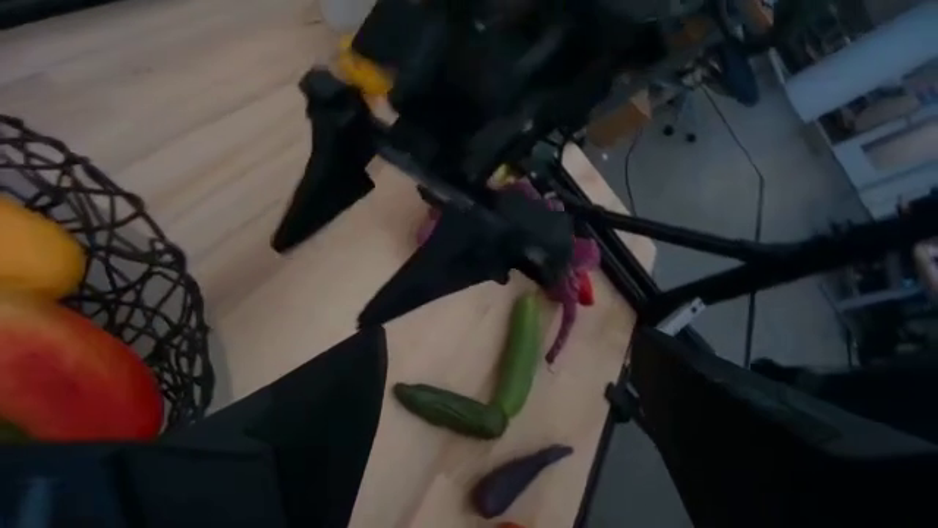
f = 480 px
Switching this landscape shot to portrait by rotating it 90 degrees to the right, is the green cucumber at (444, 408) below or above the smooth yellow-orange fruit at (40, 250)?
below
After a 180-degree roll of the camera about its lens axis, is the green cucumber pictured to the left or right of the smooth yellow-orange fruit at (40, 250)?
left
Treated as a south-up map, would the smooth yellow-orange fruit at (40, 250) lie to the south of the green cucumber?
yes
